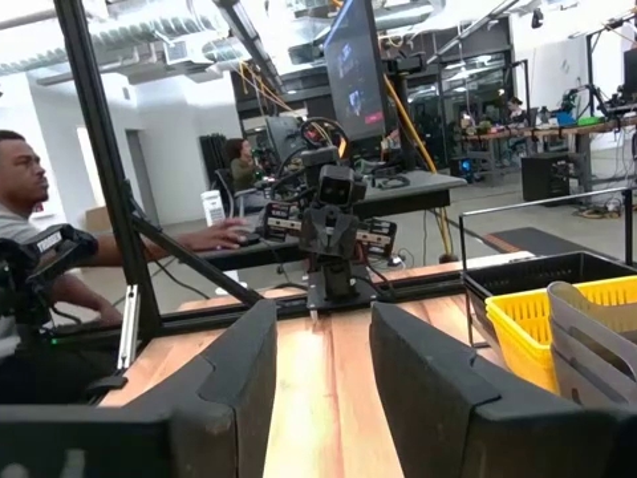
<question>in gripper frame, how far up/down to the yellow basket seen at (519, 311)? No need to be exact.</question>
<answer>16 centimetres down</answer>
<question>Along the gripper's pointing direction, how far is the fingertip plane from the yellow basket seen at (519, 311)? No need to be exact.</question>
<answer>28 centimetres</answer>
